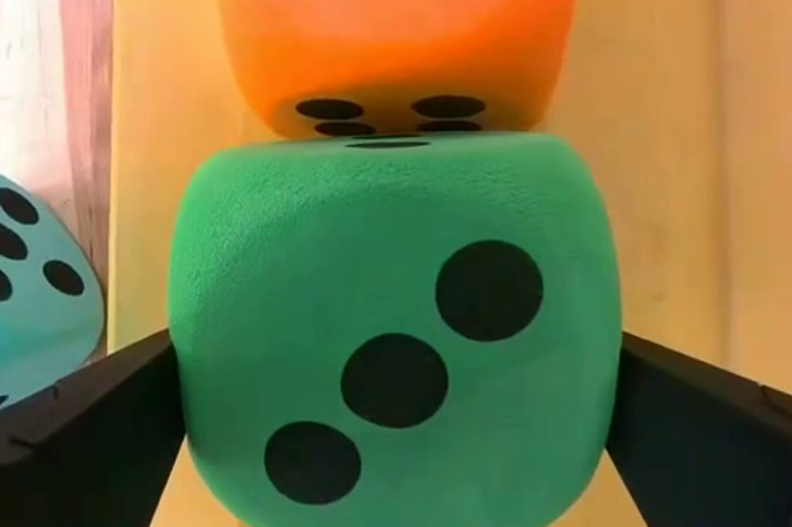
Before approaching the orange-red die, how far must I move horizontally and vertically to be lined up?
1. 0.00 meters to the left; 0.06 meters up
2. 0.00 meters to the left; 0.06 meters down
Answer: 1
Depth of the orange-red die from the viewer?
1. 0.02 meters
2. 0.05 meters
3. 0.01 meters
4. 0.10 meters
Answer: 4
